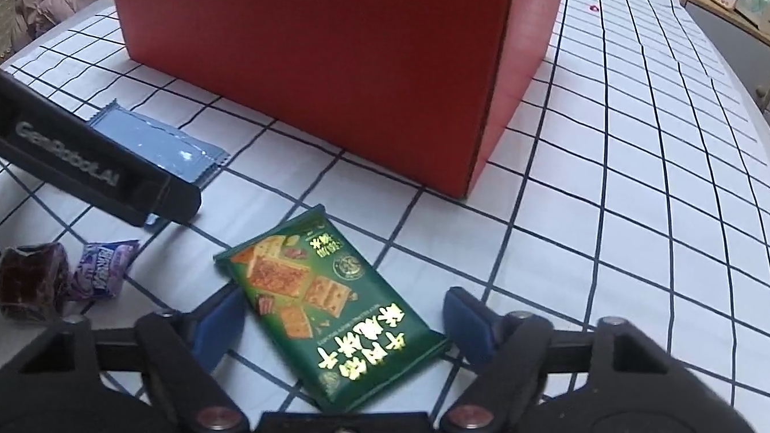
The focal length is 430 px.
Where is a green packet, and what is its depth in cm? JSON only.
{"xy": [350, 336], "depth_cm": 14.2}
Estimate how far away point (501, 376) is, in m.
0.069
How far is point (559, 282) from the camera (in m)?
0.172
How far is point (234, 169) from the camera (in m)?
0.217
